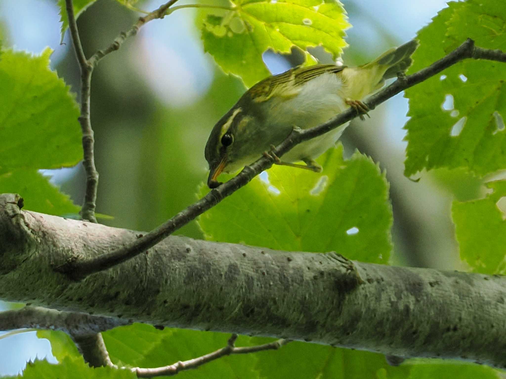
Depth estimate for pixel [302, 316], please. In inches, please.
12.1 in

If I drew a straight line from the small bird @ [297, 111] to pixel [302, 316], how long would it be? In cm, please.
14.0 cm

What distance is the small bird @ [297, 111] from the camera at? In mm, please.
420 mm

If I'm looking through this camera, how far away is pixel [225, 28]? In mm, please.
399 mm

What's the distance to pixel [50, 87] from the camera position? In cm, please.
34.4 cm

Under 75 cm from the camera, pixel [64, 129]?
Yes

